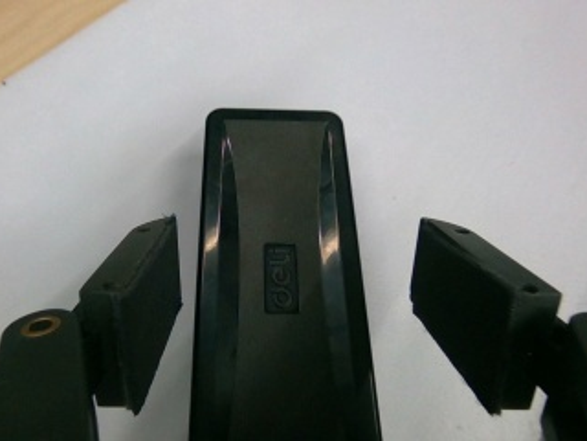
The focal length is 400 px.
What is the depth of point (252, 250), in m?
0.107
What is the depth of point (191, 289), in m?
0.140
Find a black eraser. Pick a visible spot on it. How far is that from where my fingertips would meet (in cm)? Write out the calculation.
Where the fingertips would meet: pixel (296, 247), depth ≈ 11.4 cm
Black eraser: pixel (277, 276), depth ≈ 10.3 cm
Forward = object depth - fingertip depth = 10.3 - 11.4 = -1.1 cm
Right of the fingertips ≈ -0.6 cm
Down from the fingertips ≈ 0.7 cm
Distance = √(forward² + right² + down²) = √((-1.1)² + (-0.6)² + 0.7²) = 1.4 cm
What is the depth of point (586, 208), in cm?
17.0
